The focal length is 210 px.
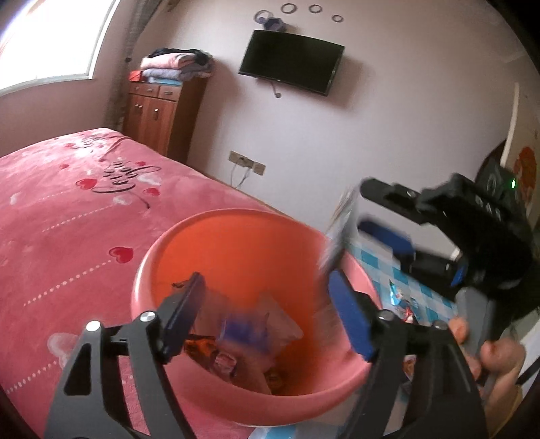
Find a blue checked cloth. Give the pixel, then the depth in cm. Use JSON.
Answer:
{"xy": [381, 267], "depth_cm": 47.4}

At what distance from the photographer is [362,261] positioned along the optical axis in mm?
465

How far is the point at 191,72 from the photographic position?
48.74 inches

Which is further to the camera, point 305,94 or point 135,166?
point 305,94

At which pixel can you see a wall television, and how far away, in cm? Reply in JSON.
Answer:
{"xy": [290, 61], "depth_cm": 112.8}

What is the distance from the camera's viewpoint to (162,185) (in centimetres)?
63.9

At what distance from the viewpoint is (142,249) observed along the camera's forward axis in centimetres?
41.0

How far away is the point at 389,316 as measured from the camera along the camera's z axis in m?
0.067

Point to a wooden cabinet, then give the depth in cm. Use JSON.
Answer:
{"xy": [159, 115], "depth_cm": 148.0}

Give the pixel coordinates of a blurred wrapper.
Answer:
[341, 236]

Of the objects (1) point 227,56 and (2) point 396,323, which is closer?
(2) point 396,323

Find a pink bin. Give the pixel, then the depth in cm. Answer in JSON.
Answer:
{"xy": [162, 250], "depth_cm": 15.0}

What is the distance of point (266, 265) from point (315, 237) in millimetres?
74

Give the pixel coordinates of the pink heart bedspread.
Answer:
(68, 220)

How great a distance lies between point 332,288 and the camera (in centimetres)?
10.6

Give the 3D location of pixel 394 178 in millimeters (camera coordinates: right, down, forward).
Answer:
(897, -295, 1240)

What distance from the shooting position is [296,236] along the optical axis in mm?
254

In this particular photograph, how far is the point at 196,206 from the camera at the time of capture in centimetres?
61.1

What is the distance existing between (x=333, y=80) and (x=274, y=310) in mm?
1479

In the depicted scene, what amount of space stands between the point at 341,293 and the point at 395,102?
1.510m

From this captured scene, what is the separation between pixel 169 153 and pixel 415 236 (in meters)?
2.164

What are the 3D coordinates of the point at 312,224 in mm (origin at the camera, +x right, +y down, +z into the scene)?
(363, 29, 1631)
